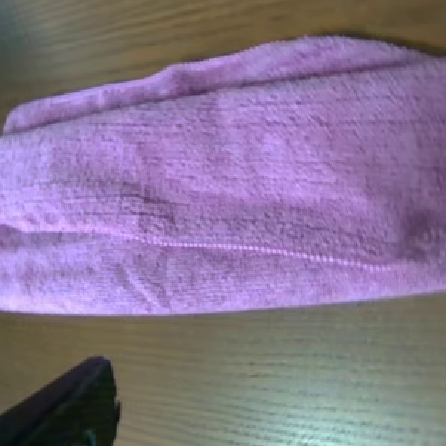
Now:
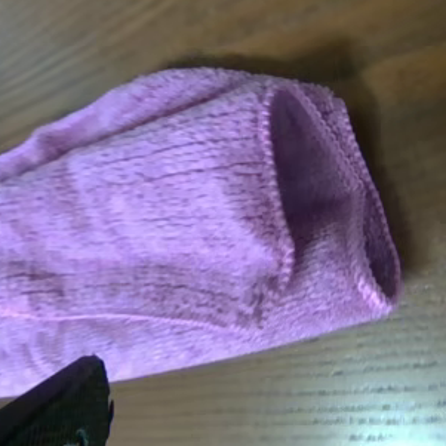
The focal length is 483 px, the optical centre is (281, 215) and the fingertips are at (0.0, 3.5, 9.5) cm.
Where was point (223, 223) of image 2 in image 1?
[399, 172]
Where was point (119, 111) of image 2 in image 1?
[275, 63]
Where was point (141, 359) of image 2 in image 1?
[261, 290]
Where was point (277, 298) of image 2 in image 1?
out of view
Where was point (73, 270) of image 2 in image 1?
[189, 201]
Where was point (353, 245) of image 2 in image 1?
out of view
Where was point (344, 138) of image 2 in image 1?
out of view
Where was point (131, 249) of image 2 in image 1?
[265, 189]
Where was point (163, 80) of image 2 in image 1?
[333, 43]
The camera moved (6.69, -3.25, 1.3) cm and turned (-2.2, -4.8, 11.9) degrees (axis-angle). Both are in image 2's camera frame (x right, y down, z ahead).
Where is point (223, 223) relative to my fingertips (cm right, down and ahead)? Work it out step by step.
In image 1: (399, 172)
Lens distortion: small
With the camera's turn undone = (399, 172) rotated by (2.2, 4.8, -11.9) degrees = (430, 124)
Disparity in x = 430 - 223 = 207 px
Pixels from centre = 430 - 281 = 149 px
Depth = (focal length * move right - pixels from centre * move ahead) / disparity = (483 * 6.69 - 149 * 1.3) / 207 = (3231.27 - 193.7) / 207 = 3037.57 / 207 = 14.7 cm
Right of the camera = (x - centre x) * depth / focal length = (223 - 281) * 14.7 / 483 = -1.8 cm
Down from the camera = (y - centre y) * depth / focal length = (223 - 215) * 14.7 / 483 = 0.2 cm
From the fingertips = (right, down, depth) - fingertips = (-1.8, 0.2, 14.7) - (0.0, 3.5, 9.5) = (-1.8, -3.3, 5.2) cm
Would closing now pinch that exact spot? no
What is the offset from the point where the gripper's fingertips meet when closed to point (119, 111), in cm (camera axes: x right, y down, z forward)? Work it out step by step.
In image 1: (275, 63)
Lens distortion: small
With the camera's turn undone = (275, 63) rotated by (2.2, 4.8, -11.9) degrees = (282, 43)
Disparity in x = 282 - 119 = 163 px
Pixels from centre = 282 - 281 = 1 px
Depth = (focal length * move right - pixels from centre * move ahead) / disparity = (483 * 6.69 - 1 * 1.3) / 163 = (3231.27 - 1.3) / 163 = 3229.97 / 163 = 19.8 cm
Right of the camera = (x - centre x) * depth / focal length = (119 - 281) * 19.8 / 483 = -6.6 cm
Down from the camera = (y - centre y) * depth / focal length = (111 - 215) * 19.8 / 483 = -4.3 cm
From the fingertips = (right, down, depth) - fingertips = (-6.6, -4.3, 19.8) - (0.0, 3.5, 9.5) = (-6.6, -7.8, 10.3) cm
Would closing now pinch that exact spot? no
